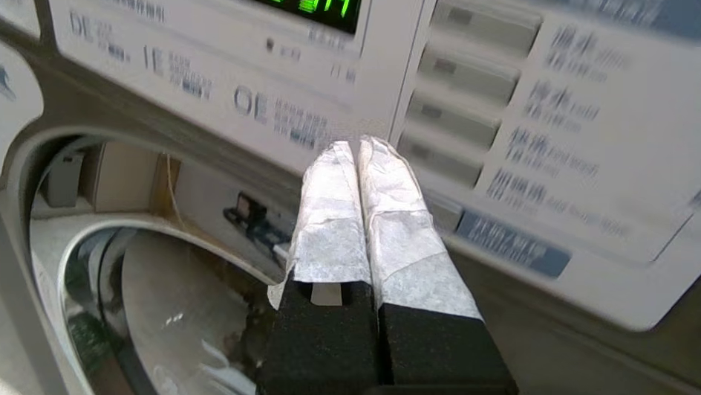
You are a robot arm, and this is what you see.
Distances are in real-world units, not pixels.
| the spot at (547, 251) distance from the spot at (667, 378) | 74 mm. |
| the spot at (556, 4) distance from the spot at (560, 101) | 34 mm. |
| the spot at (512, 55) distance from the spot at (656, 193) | 70 mm. |
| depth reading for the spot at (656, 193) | 176 mm. |
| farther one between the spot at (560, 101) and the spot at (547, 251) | The spot at (547, 251). |
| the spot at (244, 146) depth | 252 mm. |
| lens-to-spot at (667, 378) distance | 213 mm. |
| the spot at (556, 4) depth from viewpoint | 159 mm. |
